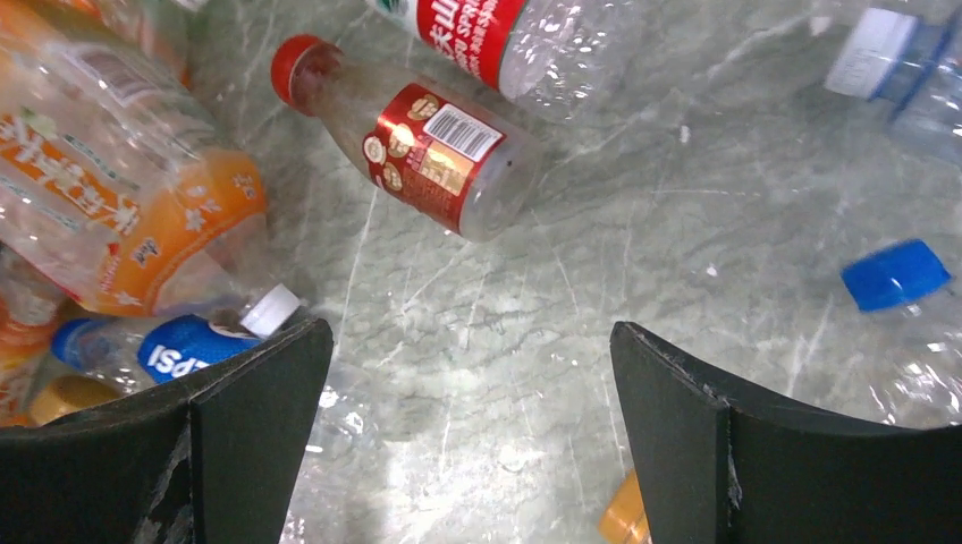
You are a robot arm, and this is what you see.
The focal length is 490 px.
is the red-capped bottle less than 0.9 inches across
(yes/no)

no

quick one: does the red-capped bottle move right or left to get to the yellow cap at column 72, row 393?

left

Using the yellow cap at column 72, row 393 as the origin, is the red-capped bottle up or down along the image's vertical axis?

up

